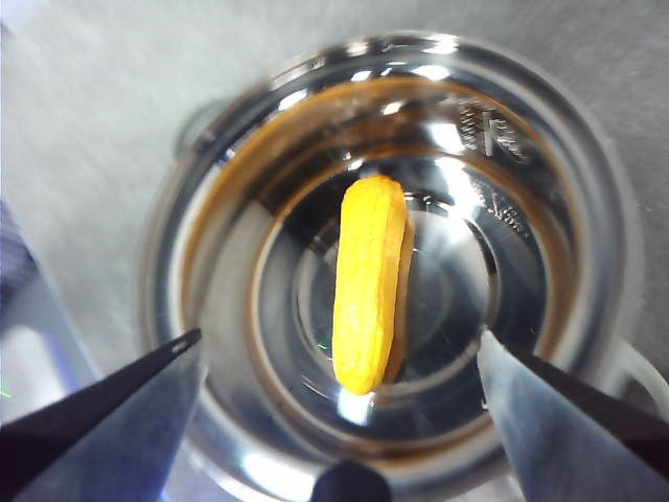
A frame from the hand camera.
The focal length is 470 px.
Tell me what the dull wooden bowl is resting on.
The bowl is shiny metal, not wood; it's on a grey surface.
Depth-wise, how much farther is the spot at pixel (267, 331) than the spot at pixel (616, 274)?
around 0.139 meters
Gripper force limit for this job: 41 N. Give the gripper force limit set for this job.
41 N
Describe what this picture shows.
A long yellow object resembling an ear of corn lies in a shiny metal bowl or pot on a grey surface, with gripper fingers reaching in from the lower edges.
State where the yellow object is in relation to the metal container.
The yellow object is inside the metal container.
